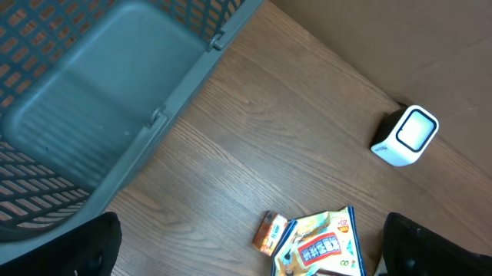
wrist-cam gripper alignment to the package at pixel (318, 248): right 0.138 m, down 0.331 m
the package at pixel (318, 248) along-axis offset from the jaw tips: 0.270 m
